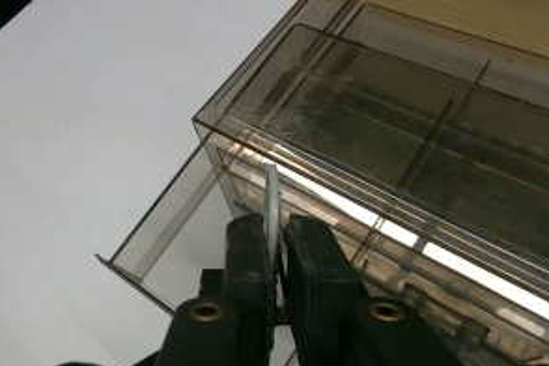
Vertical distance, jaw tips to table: 122 millimetres.
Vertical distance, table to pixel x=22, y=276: 0 millimetres.
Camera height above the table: 227 millimetres.
